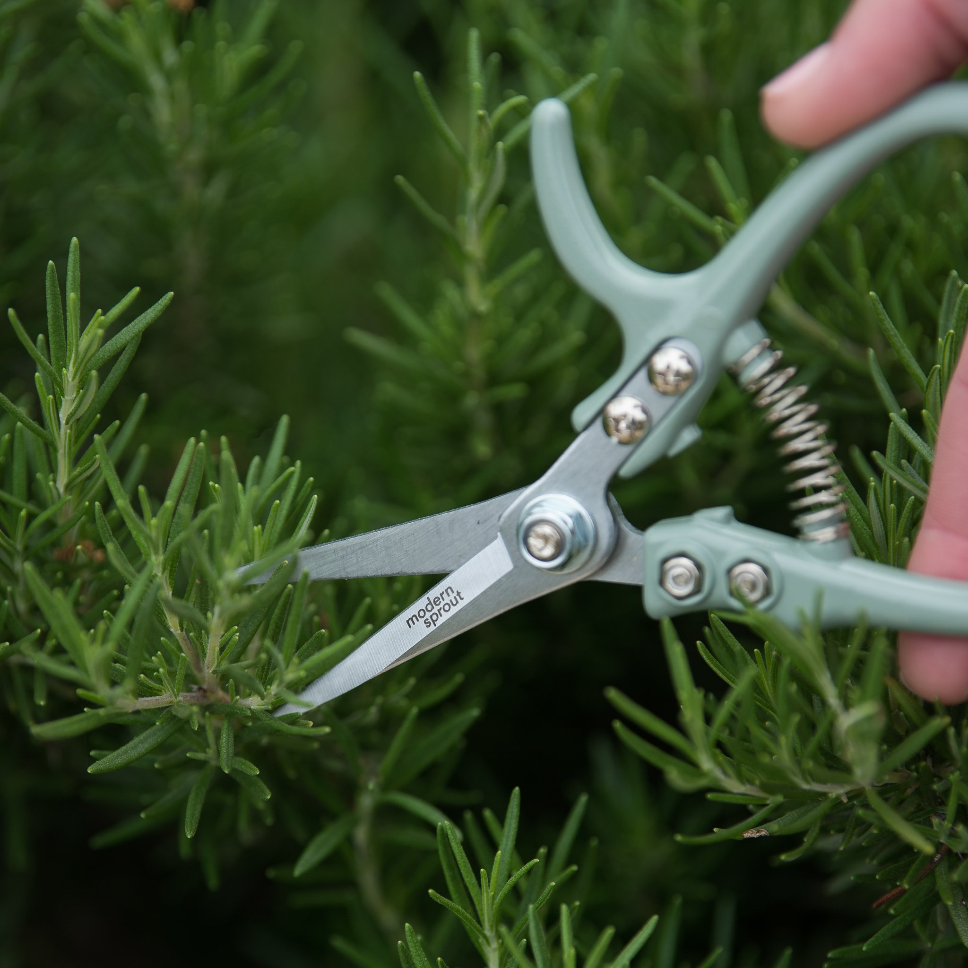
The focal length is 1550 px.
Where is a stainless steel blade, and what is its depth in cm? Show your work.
Pixel: (408, 544)
Edges: (253, 579), (520, 492)
Apparent size = √((520 - 253)² + (579 - 492)²) = 281 px
Real size ≈ 4.6 cm
Depth = focal length × real size / apparent size = 1550 × 4.6 / 281 = 25.4 cm
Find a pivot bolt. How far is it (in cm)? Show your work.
Pixel: (556, 533)
Edges: (528, 505), (585, 561)
Apparent size = √((585 - 528)² + (561 - 505)²) = 80 px
Real size ≈ 1.3 cm
Depth = focal length × real size / apparent size = 1550 × 1.3 / 80 = 25.2 cm
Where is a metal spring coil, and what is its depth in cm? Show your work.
Pixel: (798, 441)
Edges: (757, 345), (836, 538)
Apparent size = √((836 - 757)² + (538 - 345)²) = 209 px
Real size ≈ 3.2 cm
Depth = focal length × real size / apparent size = 1550 × 3.2 / 209 = 23.7 cm
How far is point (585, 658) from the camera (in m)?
0.327
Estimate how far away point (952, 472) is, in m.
0.234
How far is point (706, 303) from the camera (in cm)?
24.2
